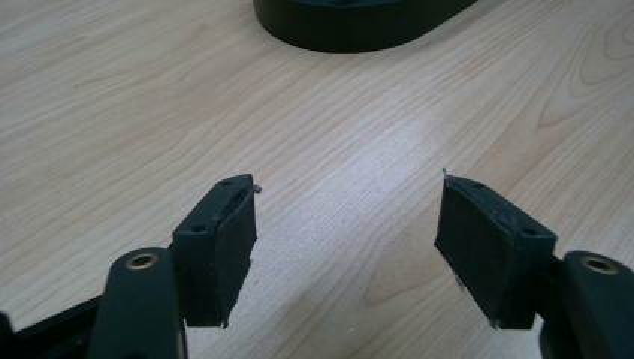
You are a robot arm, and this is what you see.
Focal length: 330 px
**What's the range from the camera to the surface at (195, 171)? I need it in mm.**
167

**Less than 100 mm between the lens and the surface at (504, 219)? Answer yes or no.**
Yes

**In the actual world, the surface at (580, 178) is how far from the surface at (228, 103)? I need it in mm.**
185

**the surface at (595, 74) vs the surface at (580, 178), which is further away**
surface at (595, 74)

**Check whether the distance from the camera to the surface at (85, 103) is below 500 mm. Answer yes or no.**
Yes

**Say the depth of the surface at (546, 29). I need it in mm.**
211

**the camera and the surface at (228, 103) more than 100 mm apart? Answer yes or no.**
Yes

